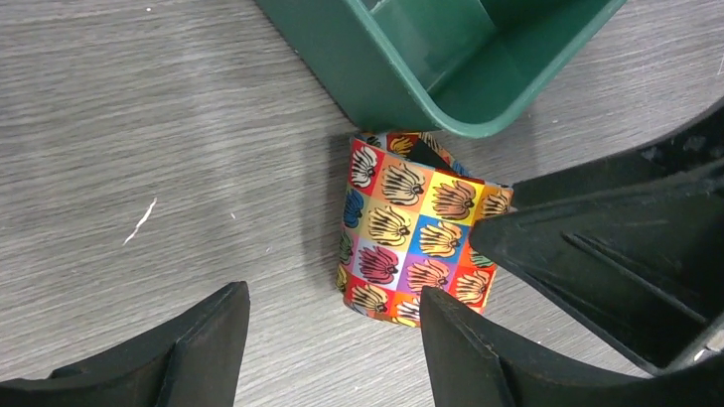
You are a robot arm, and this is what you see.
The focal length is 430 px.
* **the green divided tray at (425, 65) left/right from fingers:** right 0.052 m
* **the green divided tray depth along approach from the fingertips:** 0.148 m
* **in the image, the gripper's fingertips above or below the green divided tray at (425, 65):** below
